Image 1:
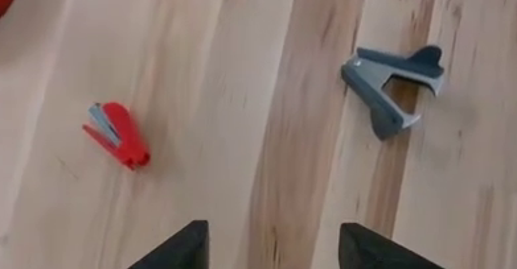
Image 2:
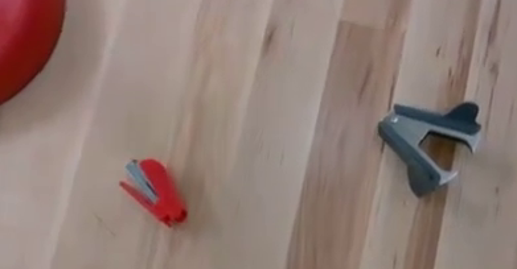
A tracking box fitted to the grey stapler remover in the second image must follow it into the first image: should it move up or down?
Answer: up
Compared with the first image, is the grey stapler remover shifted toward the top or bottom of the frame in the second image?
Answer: bottom
